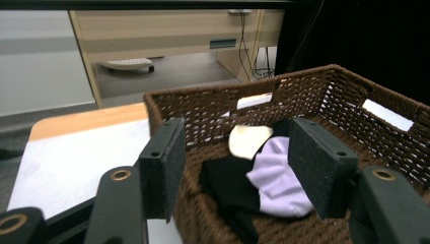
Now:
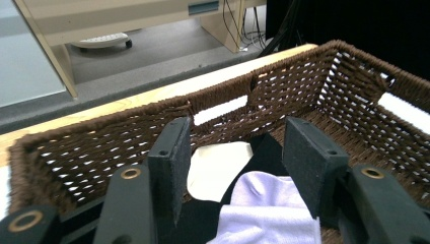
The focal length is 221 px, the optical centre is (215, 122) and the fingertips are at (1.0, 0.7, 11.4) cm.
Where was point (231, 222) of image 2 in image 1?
[263, 162]
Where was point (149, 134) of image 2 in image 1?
[209, 107]
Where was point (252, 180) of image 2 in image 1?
[275, 142]
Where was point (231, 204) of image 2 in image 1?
[263, 153]
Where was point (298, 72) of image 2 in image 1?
[307, 83]
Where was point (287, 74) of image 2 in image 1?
[299, 83]
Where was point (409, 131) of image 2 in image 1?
[382, 125]
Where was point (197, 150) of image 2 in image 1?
[236, 127]
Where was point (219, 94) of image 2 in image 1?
[256, 87]
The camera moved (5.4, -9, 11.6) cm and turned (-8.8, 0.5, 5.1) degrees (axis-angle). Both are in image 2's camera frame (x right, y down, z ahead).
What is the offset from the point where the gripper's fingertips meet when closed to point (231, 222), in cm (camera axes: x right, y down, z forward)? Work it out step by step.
Same point in image 1: (263, 162)
Lens distortion: small
Without the rotation = (263, 162) rotated by (8.8, -0.5, -5.1) degrees = (262, 123)
Parallax in y = 123 − 222 = -99 px
Pixels from centre = 123 − 122 = 1 px
Depth = (focal length × move down − pixels from centre × move ahead) ÷ parallax = (221 × (-9) − 1 × 11.6) ÷ (-99) = (-1989 − 11.6) ÷ (-99) = -2000.6 ÷ (-99) = 20.2 cm
Right of the camera = (x − centre x) × depth ÷ focal length = (231 − 215) × 20.2 ÷ 221 = 1.5 cm
Down from the camera = (y − centre y) × depth ÷ focal length = (222 − 122) × 20.2 ÷ 221 = 9.1 cm
Offset = (right, down, depth) − fingertips = (1.5, 9.1, 20.2) − (1.0, 0.7, 11.4) = (0.5, 8.4, 8.8) cm
Is that point where the fingertips would close? no
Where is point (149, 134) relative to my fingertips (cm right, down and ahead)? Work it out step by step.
Same point in image 1: (209, 107)
Lens distortion: small
Without the rotation = (209, 107) rotated by (8.8, -0.5, -5.1) degrees = (204, 73)
Parallax in y = 73 − 134 = -61 px
Pixels from centre = 73 − 122 = -49 px
Depth = (focal length × move down − pixels from centre × move ahead) ÷ parallax = (221 × (-9) − (-49) × 11.6) ÷ (-61) = (-1989 − (-568.4)) ÷ (-61) = -1420.6 ÷ (-61) = 23.3 cm
Right of the camera = (x − centre x) × depth ÷ focal length = (149 − 215) × 23.3 ÷ 221 = -7.0 cm
Down from the camera = (y − centre y) × depth ÷ focal length = (134 − 122) × 23.3 ÷ 221 = 1.3 cm
Offset = (right, down, depth) − fingertips = (-7.0, 1.3, 23.3) − (1.0, 0.7, 11.4) = (-8.0, 0.6, 11.9) cm
Is that point where the fingertips would close? no
